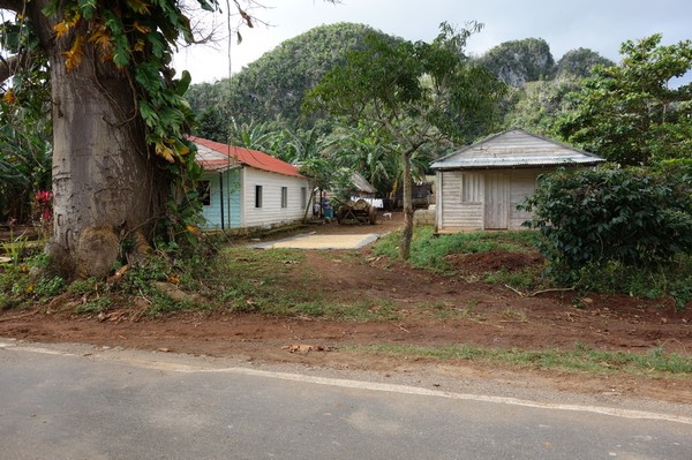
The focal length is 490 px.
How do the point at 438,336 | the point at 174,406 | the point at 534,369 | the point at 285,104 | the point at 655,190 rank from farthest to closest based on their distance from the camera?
the point at 285,104
the point at 655,190
the point at 438,336
the point at 534,369
the point at 174,406

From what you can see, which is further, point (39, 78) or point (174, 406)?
point (39, 78)

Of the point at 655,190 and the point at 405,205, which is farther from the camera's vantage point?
the point at 405,205

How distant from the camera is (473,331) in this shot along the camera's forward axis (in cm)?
623

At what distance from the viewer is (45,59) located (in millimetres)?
8234

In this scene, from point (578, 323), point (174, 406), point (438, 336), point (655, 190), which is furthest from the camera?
point (655, 190)

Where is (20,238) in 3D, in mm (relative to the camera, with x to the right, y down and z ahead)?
(-6248, 155, 9414)

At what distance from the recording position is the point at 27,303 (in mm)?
6656

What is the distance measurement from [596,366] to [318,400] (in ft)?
9.11

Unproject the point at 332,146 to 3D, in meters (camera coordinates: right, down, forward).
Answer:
(-1.01, -6.34, 37.50)

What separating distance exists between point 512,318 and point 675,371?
2598 millimetres

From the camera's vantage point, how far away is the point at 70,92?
707cm

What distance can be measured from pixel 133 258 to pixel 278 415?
469cm

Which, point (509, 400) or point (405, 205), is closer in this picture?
point (509, 400)

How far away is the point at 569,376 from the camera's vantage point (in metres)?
4.29

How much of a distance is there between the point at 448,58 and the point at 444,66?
19 centimetres

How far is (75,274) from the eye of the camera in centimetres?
708

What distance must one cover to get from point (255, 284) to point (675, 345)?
6.07m

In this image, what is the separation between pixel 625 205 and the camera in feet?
28.3

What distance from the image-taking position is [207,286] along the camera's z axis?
23.7ft

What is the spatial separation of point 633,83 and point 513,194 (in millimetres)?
6431

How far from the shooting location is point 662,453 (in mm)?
2838

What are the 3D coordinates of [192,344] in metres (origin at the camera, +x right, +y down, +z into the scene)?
(-1.65, 1.23, 5.27)
